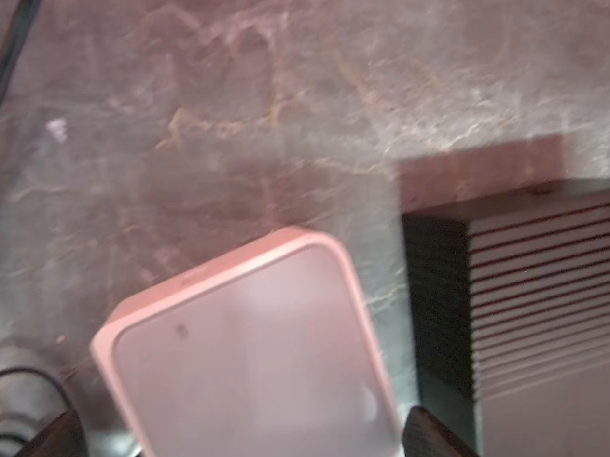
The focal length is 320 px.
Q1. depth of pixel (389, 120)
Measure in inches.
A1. Looks like 4.6 in.

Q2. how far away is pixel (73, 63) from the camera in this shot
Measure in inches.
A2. That's 3.3 in.

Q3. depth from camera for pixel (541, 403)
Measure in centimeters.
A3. Its depth is about 11.2 cm.

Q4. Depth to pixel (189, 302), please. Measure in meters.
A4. Somewhere near 0.079 m.

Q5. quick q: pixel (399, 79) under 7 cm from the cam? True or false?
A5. false

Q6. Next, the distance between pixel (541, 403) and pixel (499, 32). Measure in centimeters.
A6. ~11.3 cm

